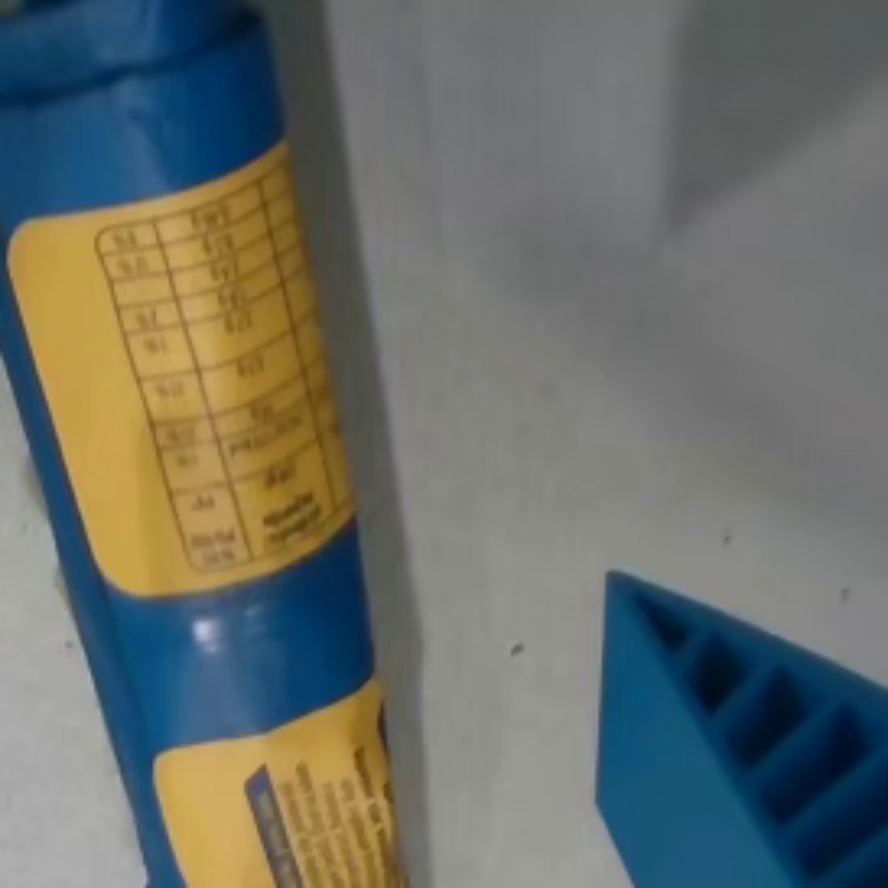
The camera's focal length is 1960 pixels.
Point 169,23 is 2.7 cm above the work surface.
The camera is 24.5 cm above the work surface.
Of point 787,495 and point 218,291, point 218,291 is higher.
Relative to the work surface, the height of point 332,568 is 2.4 cm.
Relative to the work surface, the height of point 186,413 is 2.8 cm.
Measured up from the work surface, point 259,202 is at 2.5 cm.
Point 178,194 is 2.8 cm above the work surface.
